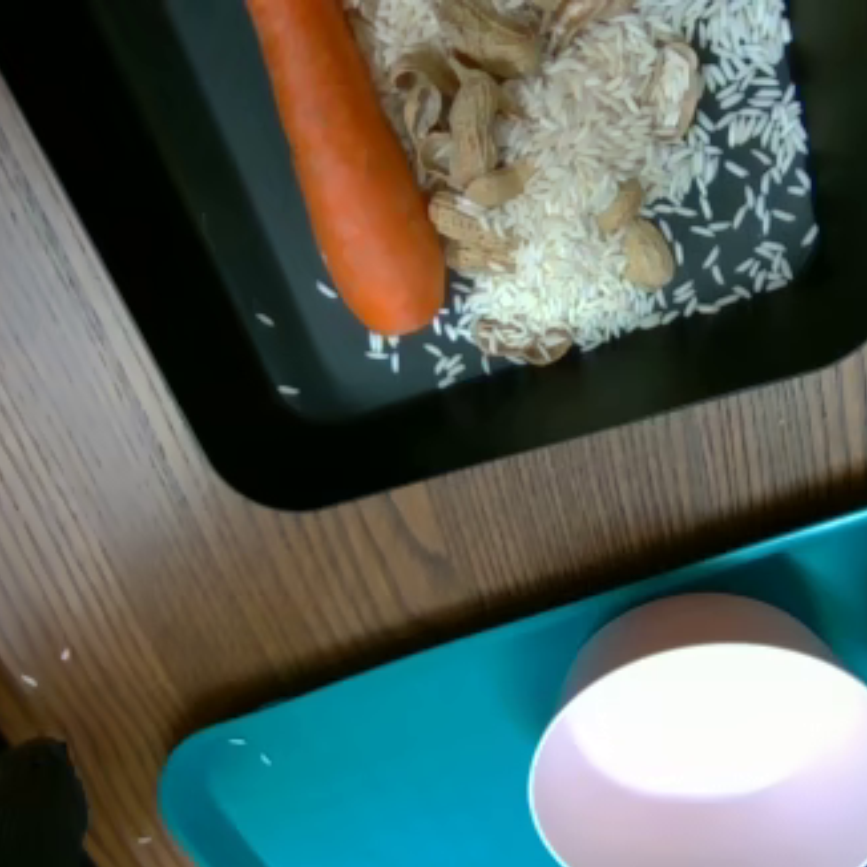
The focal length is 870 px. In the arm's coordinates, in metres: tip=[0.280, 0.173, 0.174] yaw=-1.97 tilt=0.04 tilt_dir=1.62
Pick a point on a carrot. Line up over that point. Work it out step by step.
Carrot: pixel (347, 160)
Where the gripper would land: (513, 323)
Error right in the picture ≈ -0.041 m
Error up in the picture ≈ 0.047 m
Picture right, in the arm's axes = (cos(yaw), sin(yaw)) = (cos(-1.97), sin(-1.97)) = (-0.389, -0.921)
Picture up, in the arm's axes = (-sin(yaw), cos(yaw)) = (0.921, -0.389)
Move = error right * picture right + error up * picture up = -0.041 * (-0.389, -0.921) + 0.047 * (0.921, -0.389) = (0.059, 0.019) m
Goal = tip + move = (0.280, 0.173) + (0.059, 0.019) = (0.339, 0.192) m
Distance to move = sqrt(0.059^2 + 0.019^2) = 0.062 m
Lined up before the move (within 0.02 m)? 0.062 >= 0.02, so no
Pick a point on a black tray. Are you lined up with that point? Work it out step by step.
Black tray: pixel (240, 440)
Where the gripper would land: (513, 323)
Error right in the picture ≈ -0.077 m
Error up in the picture ≈ -0.030 m
Picture right, in the arm's axes = (cos(yaw), sin(yaw)) = (cos(-1.97), sin(-1.97)) = (-0.389, -0.921)
Picture up, in the arm's axes = (-sin(yaw), cos(yaw)) = (0.921, -0.389)
Move = error right * picture right + error up * picture up = -0.077 * (-0.389, -0.921) + (-0.030) * (0.921, -0.389) = (0.002, 0.083) m
Goal = tip + move = (0.280, 0.173) + (0.002, 0.083) = (0.282, 0.256) m
Distance to move = sqrt(0.002^2 + 0.083^2) = 0.083 m
Lined up (within 0.02 m)? 0.083 >= 0.02, so no
